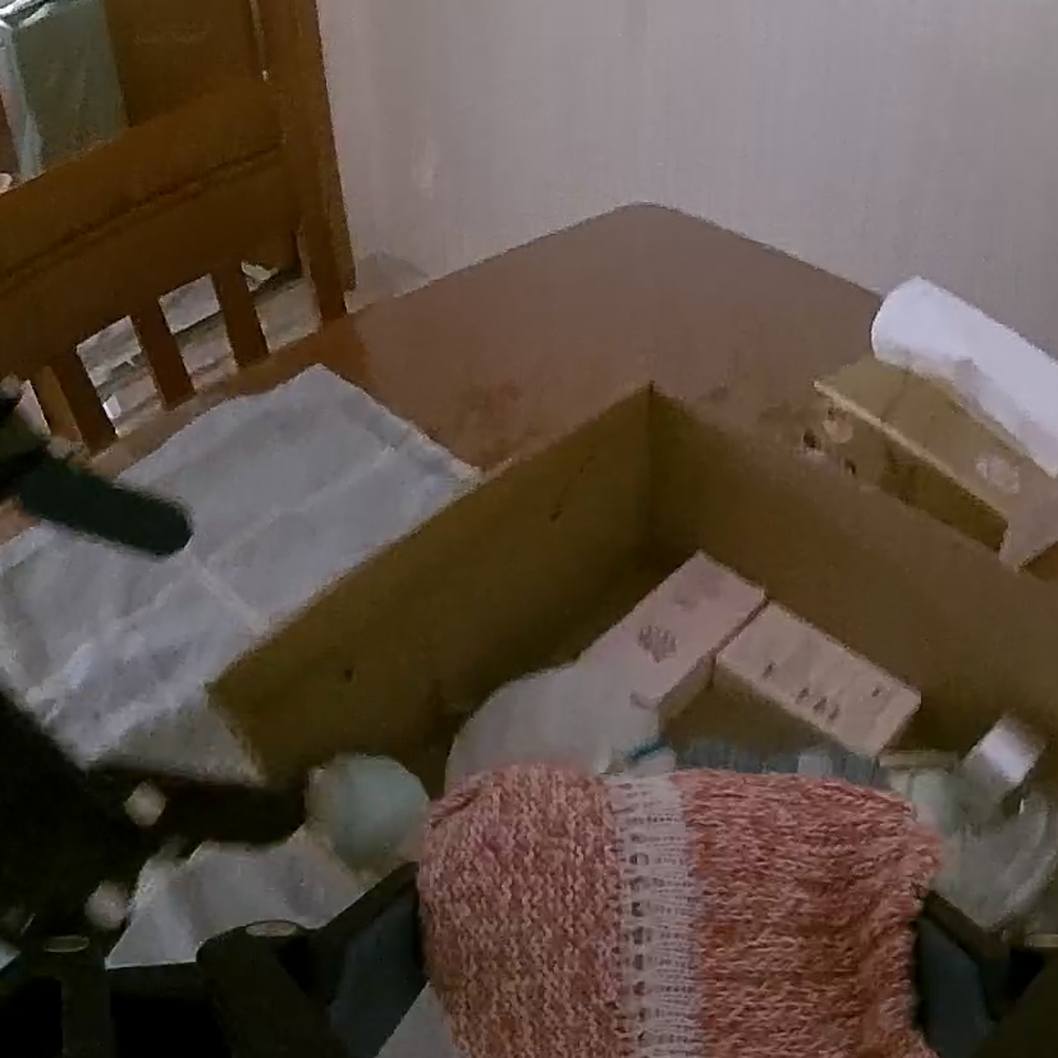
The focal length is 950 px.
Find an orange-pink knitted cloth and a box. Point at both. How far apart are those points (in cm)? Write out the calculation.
Orange-pink knitted cloth: pixel (678, 960), depth: about 11.8 cm
Box: pixel (891, 427), depth: about 44.7 cm
Offset across the image: about 18.9 cm
Depth offset = 44.7 - 11.8 = 32.9 cm
Total distance = sqrt(offset across the image^2 + depth offset^2) = sqrt(18.9^2 + 32.9^2) = 37.9 cm
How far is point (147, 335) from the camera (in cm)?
69.5
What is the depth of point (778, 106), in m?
1.140
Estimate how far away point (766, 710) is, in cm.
37.6
